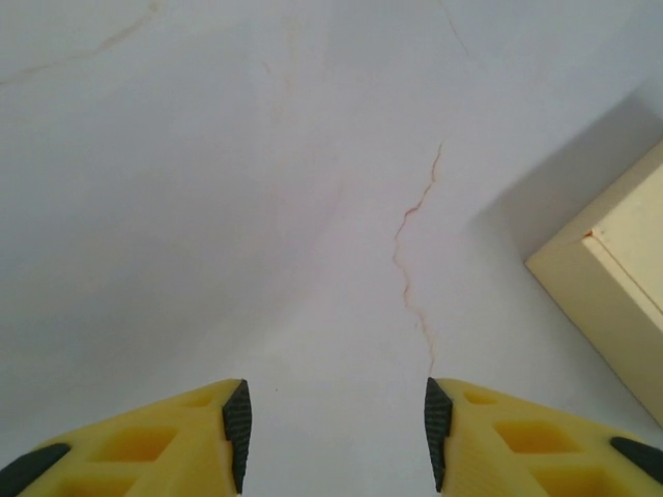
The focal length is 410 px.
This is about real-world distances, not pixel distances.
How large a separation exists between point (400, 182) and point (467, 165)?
0.135 feet

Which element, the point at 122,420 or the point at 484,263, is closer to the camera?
the point at 122,420

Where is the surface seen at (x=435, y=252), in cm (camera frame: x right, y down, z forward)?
(5.0, 0.2, 19.8)

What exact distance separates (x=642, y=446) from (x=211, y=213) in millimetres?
165

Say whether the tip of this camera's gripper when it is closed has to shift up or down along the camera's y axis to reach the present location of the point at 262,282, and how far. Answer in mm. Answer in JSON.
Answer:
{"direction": "up", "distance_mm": 20}

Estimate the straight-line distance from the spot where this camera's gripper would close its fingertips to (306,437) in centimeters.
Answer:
8.0

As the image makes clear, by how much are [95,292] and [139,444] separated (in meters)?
0.113

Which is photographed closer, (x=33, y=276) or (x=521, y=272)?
(x=33, y=276)

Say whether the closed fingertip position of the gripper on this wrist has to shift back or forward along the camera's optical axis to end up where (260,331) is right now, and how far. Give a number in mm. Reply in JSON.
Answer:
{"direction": "forward", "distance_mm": 78}

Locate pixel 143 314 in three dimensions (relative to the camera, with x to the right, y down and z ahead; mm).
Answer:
(-77, 27, 165)

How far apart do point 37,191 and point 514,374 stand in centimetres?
22.6

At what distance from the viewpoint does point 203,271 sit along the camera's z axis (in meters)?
0.175

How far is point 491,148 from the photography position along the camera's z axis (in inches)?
8.81

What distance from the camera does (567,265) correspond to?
0.180 meters

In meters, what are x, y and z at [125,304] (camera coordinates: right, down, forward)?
(-0.084, 0.023, 0.165)

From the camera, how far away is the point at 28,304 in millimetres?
158

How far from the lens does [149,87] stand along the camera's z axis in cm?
19.7

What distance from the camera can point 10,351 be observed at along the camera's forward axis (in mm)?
152

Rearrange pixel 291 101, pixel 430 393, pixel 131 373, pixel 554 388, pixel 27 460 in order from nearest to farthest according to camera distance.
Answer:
pixel 27 460
pixel 430 393
pixel 131 373
pixel 554 388
pixel 291 101

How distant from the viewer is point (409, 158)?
0.212 metres

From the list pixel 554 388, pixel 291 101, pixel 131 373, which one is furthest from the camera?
pixel 291 101

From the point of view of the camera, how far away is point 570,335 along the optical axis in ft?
0.646

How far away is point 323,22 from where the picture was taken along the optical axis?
0.230m

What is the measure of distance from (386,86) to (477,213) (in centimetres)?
8.5

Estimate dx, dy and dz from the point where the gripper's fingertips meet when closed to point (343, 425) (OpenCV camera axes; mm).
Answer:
(3, 38, 72)

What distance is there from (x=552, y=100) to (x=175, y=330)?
0.244 m

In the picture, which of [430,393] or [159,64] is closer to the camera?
[430,393]
